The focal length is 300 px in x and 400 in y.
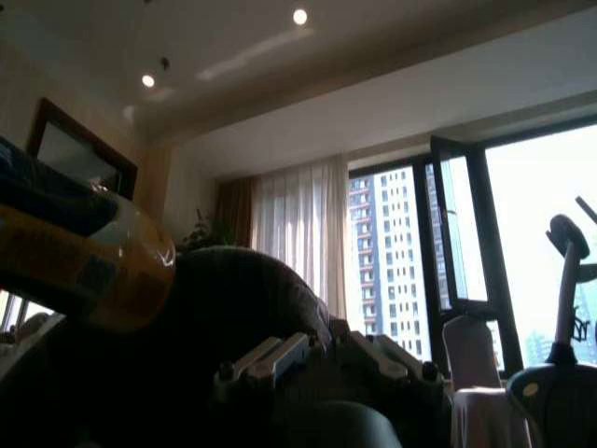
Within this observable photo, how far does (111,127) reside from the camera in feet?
10.039

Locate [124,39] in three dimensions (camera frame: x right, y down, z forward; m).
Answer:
(-1.462, -1.187, 2.493)

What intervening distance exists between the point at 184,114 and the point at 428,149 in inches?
105.37

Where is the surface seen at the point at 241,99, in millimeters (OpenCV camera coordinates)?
(-596, -982, 3018)

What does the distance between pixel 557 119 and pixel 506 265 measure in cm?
124.9

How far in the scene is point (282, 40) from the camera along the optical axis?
2.524m

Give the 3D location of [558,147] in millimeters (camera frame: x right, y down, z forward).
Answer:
(2590, -623, 3017)

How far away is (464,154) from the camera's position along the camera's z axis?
3284 mm

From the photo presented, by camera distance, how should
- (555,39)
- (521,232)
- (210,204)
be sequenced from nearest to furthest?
(555,39) < (521,232) < (210,204)

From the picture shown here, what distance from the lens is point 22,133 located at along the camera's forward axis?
2.357 m

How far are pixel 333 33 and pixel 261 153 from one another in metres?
1.345

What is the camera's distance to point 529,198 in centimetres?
298.3

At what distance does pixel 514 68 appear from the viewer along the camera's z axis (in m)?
2.500

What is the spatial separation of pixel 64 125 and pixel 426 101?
3.263 m

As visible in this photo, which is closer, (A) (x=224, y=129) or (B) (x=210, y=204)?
(A) (x=224, y=129)

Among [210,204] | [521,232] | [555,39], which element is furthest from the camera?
[210,204]

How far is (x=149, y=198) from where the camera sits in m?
3.169

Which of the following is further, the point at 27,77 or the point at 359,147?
the point at 359,147

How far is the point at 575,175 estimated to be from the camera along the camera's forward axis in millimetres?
2899

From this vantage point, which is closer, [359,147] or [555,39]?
[555,39]

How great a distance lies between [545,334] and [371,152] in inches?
81.49

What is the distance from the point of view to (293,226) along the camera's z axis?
361.9cm

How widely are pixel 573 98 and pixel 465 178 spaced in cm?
103.1
